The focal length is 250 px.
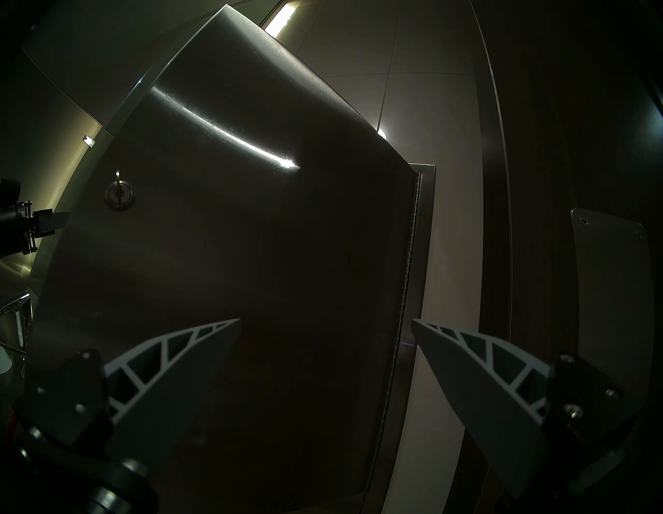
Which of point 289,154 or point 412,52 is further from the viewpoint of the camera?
point 412,52

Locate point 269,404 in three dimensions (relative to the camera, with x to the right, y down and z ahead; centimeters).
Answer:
(-5.9, 15.3, 24.6)

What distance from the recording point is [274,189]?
275 millimetres

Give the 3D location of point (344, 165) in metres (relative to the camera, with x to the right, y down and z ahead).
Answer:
(0.024, -0.122, 0.339)

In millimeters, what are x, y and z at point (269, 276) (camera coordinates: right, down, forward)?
(-60, 22, 262)

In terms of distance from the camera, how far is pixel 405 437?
31.6cm

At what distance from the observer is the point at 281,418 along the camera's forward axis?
0.25 m

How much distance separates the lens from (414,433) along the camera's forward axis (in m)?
0.32

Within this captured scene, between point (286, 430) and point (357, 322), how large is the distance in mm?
149

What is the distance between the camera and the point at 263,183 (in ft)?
0.88

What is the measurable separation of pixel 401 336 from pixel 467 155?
1.136 feet

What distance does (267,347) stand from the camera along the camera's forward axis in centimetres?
25.1

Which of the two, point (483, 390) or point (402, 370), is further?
point (402, 370)

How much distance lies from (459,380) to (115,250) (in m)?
0.25

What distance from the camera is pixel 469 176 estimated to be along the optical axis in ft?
1.38

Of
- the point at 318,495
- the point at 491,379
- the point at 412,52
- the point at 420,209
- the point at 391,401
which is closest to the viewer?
the point at 491,379

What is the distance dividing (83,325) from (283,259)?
0.19 metres

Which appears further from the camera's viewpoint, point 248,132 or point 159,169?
point 248,132

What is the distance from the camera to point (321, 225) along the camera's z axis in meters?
0.31

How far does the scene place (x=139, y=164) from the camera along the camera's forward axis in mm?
202

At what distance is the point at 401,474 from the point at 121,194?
462mm

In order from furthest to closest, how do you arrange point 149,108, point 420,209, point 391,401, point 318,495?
1. point 420,209
2. point 391,401
3. point 318,495
4. point 149,108

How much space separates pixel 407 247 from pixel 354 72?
50.4 centimetres
